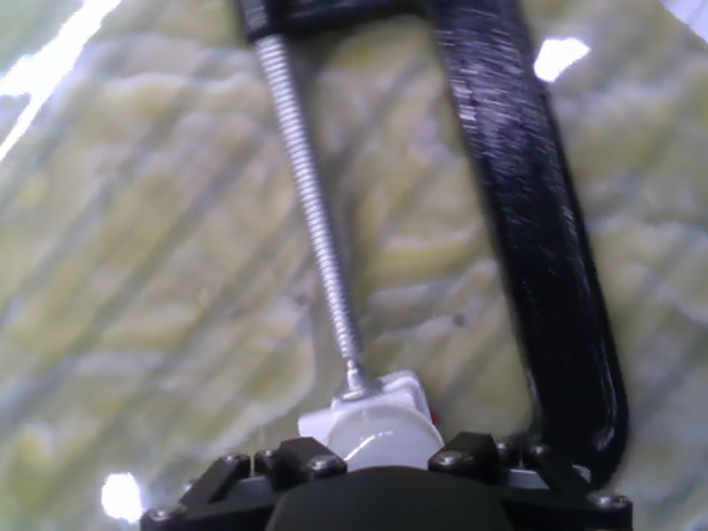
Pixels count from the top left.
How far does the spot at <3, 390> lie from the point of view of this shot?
14.2 in.

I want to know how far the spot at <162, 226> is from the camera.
13.8 in.

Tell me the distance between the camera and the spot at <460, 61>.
12.7 in.

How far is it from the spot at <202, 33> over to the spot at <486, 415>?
9.6 in.

